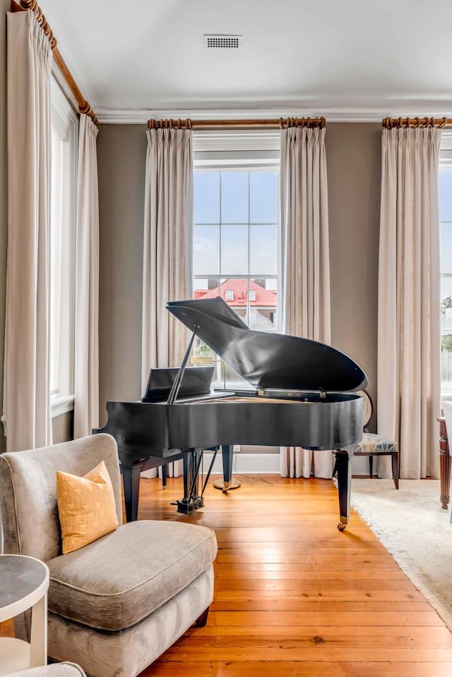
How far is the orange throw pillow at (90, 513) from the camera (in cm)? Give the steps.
Edges: (57, 471), (69, 553)
Physical size ≈ 33.1 cm
Apparent size = √((69 − 57)² + (553 − 471)²) = 83 px
Focal length ≈ 460 px
Depth = focal length × physical size / apparent size = 460 × 33.1 / 83 = 183.4 cm
